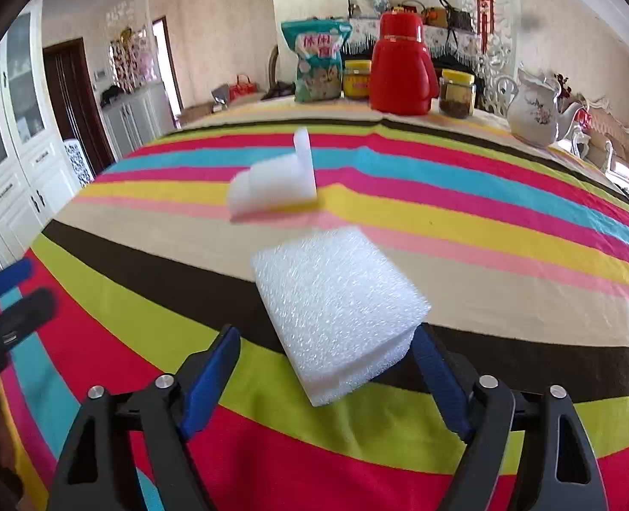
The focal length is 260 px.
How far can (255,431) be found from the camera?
11.2 centimetres

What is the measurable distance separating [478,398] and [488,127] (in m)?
0.585

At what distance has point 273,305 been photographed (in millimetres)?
110

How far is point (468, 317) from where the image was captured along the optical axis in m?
0.146

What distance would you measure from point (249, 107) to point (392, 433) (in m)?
0.760

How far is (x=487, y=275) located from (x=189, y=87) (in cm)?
449.9

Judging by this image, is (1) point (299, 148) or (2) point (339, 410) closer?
(2) point (339, 410)

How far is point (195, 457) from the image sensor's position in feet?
0.325

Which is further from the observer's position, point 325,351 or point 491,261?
point 491,261

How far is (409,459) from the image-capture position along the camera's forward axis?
0.305 feet

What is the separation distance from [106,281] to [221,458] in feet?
0.672

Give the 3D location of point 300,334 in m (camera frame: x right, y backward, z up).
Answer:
(-0.006, -0.100, -0.031)

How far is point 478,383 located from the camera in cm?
6.5

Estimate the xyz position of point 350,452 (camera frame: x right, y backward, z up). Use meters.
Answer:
(0.016, -0.101, -0.095)

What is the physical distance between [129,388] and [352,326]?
0.155 metres

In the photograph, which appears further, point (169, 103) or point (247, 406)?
point (169, 103)

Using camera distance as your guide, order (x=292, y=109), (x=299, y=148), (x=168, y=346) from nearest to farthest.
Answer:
(x=168, y=346) < (x=299, y=148) < (x=292, y=109)

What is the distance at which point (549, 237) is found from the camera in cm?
18.6

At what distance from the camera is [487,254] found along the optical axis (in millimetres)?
181

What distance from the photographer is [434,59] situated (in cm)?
162.6

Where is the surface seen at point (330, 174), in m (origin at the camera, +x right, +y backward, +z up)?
(0.017, -0.288, 0.092)

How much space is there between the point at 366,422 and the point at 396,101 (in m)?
0.542

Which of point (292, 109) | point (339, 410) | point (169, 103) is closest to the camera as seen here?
point (339, 410)
